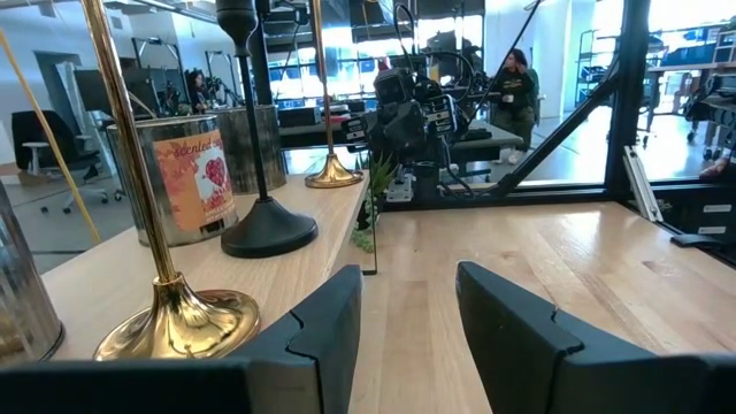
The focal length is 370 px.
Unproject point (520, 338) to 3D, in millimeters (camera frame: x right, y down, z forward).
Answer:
(28, 24, 70)

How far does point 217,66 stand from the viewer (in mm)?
4491

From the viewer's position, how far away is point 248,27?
0.242 m

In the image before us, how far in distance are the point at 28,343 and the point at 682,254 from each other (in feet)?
2.158

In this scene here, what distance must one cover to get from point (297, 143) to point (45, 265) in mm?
2912

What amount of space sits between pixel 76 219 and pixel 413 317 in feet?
14.737

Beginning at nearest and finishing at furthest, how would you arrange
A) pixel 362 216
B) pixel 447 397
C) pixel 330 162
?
1. pixel 447 397
2. pixel 330 162
3. pixel 362 216

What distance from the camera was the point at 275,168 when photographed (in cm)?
40.4

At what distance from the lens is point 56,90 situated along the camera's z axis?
4.139 m

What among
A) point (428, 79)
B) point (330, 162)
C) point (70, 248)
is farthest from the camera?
point (70, 248)

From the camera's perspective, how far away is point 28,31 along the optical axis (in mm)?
3930

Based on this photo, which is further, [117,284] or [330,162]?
[330,162]

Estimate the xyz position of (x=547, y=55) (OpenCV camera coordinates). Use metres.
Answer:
(1.728, -1.513, 3.610)

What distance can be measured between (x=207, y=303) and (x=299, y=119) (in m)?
0.990

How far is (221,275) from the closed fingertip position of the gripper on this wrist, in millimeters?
152

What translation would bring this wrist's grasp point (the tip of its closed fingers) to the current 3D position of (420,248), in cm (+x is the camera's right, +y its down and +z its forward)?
(6.7, 4.1, 47.3)

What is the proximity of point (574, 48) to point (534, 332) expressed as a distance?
4.192m

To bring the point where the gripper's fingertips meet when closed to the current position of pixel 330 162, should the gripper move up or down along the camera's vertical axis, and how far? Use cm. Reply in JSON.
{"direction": "up", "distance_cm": 7.4}

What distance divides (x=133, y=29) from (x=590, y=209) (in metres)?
4.851

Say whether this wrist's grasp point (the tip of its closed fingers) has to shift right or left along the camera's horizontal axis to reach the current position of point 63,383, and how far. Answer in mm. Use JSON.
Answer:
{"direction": "left", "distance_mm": 40}

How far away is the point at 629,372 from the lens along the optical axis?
0.044 m

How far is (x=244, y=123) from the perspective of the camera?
15.04 inches

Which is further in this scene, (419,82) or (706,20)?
(706,20)

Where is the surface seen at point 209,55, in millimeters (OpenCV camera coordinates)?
(-1949, -1872, 4470)

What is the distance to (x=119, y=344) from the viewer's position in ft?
0.512

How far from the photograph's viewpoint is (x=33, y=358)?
15.4 cm

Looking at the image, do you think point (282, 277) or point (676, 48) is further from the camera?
point (676, 48)
